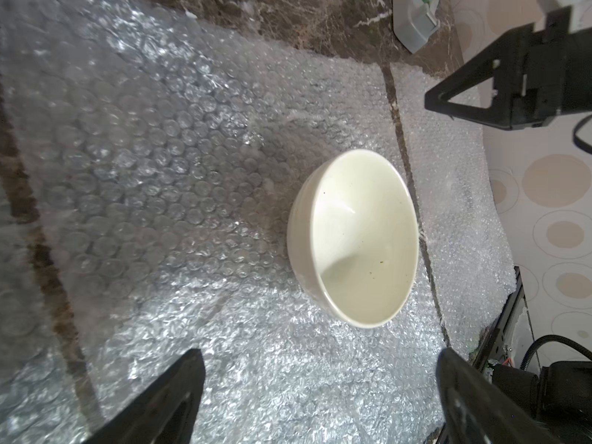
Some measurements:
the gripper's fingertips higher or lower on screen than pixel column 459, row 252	lower
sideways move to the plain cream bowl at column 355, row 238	34mm to the right
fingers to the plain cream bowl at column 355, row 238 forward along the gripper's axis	137mm
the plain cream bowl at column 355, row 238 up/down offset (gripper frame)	29mm down
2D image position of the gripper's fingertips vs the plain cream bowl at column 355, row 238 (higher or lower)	lower
